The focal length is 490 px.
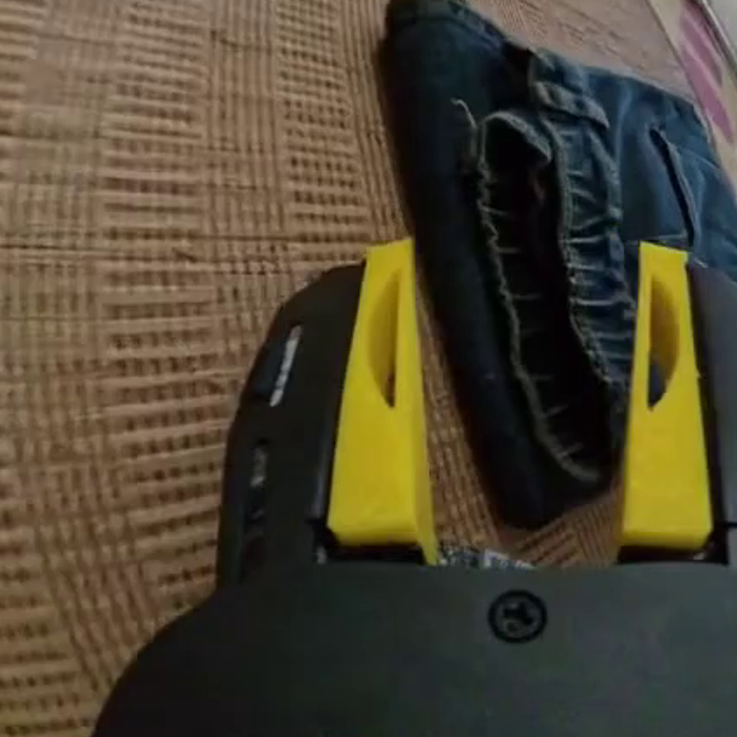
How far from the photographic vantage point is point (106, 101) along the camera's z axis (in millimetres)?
119

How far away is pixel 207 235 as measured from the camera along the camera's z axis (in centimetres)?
12.9

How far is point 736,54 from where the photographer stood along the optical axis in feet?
2.503

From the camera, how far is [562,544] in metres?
0.176
